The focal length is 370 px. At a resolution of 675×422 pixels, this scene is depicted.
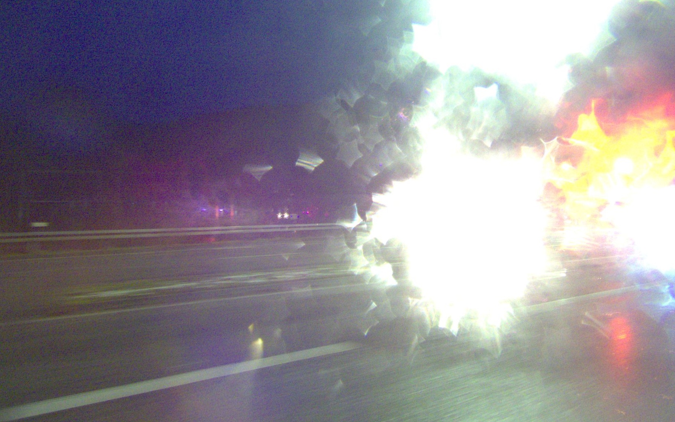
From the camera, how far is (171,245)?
1496 cm

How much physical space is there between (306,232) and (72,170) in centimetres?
5323

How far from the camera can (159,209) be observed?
2097 cm

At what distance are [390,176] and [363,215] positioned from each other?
328 cm

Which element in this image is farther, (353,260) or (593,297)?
(353,260)

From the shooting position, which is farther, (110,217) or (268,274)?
(110,217)

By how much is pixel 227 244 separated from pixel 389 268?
9130mm

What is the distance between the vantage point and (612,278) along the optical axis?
7.99m

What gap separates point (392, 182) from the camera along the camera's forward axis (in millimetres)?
25542

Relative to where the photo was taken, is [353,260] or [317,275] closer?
[317,275]

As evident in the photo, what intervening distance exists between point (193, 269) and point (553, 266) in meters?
8.60

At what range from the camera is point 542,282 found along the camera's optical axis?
7.40m

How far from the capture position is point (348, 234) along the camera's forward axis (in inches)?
817

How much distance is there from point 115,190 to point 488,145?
60.5m

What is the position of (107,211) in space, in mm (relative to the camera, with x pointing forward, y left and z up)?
(19102, 11641, -31)

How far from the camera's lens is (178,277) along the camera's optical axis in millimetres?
7267

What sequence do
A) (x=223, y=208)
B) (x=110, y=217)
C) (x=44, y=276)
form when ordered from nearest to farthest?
(x=44, y=276), (x=110, y=217), (x=223, y=208)

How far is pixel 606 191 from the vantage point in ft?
139

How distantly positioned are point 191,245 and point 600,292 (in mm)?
13958

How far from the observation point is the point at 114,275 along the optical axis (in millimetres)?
8161

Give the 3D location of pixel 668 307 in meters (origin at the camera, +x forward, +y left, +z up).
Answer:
(5.74, -5.21, -1.47)

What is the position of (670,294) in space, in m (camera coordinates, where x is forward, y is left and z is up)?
(6.50, -5.95, -1.43)

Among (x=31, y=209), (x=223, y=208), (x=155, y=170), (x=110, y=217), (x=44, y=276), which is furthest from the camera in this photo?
(x=155, y=170)
